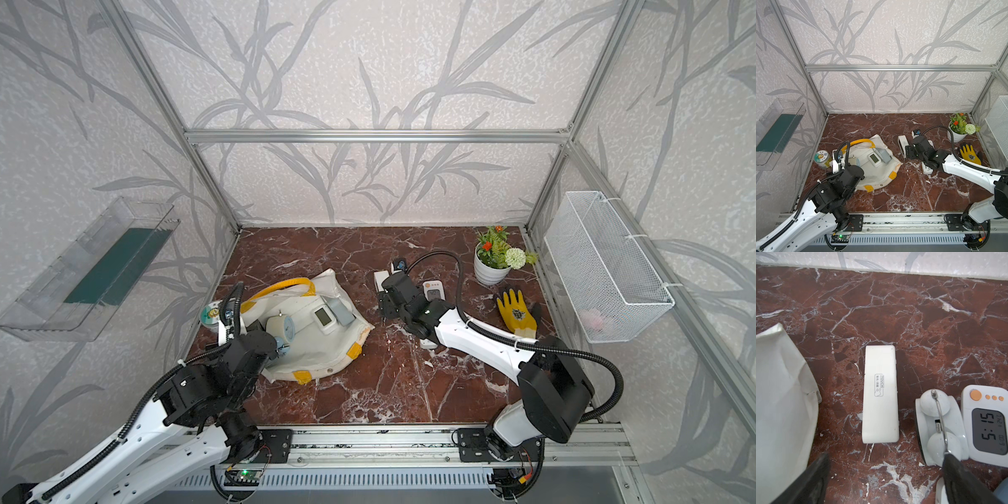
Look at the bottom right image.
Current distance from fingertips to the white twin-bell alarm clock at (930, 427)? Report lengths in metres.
Around 0.084 metres to the white twin-bell alarm clock at (930, 427).
